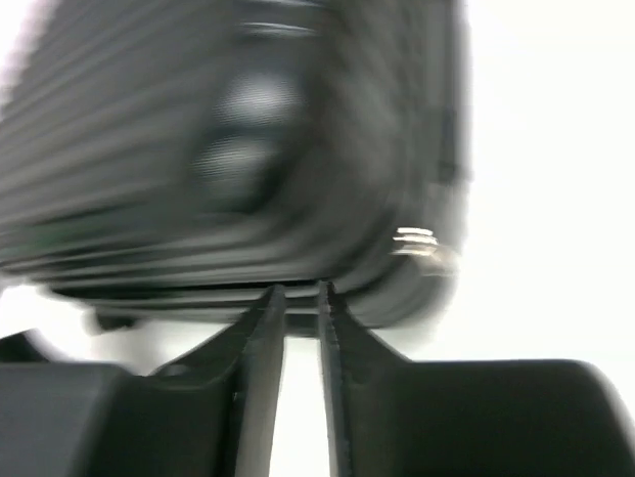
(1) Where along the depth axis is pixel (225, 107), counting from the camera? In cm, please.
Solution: It's roughly 16.4 centimetres from the lens.
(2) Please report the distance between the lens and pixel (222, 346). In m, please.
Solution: About 0.088 metres from the camera.
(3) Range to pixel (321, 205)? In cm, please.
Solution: Maybe 17.5 centimetres.
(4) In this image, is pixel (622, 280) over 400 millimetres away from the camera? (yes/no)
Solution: No.
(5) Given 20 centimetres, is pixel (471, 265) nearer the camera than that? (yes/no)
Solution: No.
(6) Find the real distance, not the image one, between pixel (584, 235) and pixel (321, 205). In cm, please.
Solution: Approximately 20.4 centimetres.
